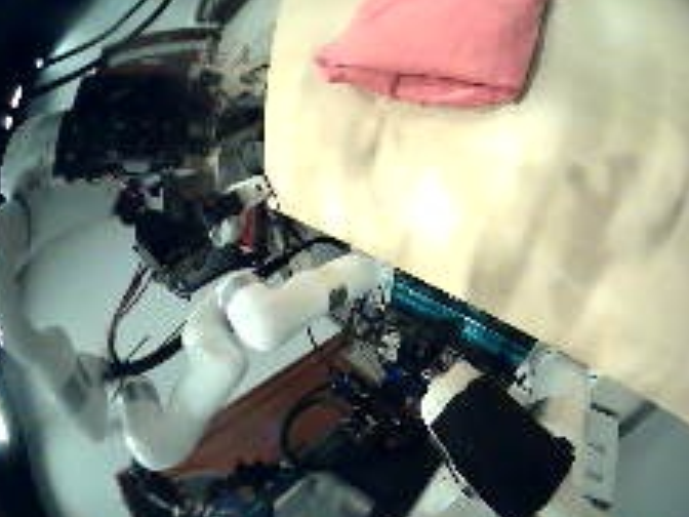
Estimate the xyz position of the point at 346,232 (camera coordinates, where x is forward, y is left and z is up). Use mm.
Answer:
(521, -2, 58)

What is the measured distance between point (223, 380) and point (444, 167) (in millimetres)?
447

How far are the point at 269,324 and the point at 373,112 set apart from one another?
1.279ft

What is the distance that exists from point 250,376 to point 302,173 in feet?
5.046

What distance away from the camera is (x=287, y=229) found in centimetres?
193.6

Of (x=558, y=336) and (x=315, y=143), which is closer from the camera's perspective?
(x=558, y=336)

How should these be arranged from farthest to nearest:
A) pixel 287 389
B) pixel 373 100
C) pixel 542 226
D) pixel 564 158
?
pixel 287 389 → pixel 373 100 → pixel 542 226 → pixel 564 158

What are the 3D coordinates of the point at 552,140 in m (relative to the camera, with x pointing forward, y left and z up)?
(0.190, -0.235, 0.152)

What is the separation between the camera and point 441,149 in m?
0.307

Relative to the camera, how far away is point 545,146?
0.198 m

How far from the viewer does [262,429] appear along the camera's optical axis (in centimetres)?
124.0

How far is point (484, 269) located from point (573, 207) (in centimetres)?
15.5

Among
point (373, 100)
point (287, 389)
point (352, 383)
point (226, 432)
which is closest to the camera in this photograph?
point (352, 383)

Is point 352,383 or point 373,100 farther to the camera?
point 373,100

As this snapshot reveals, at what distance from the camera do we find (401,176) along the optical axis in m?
0.373

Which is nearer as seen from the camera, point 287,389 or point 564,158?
point 564,158

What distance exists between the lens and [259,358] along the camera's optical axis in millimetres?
1671

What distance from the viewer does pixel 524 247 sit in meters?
0.252

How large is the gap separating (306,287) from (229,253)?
5.087ft

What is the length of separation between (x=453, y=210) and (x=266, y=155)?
611 millimetres

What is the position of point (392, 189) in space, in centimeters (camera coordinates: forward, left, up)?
(39.5, -8.0, 12.2)

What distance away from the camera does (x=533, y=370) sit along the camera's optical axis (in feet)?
0.971

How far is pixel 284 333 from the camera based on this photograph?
14.20 inches
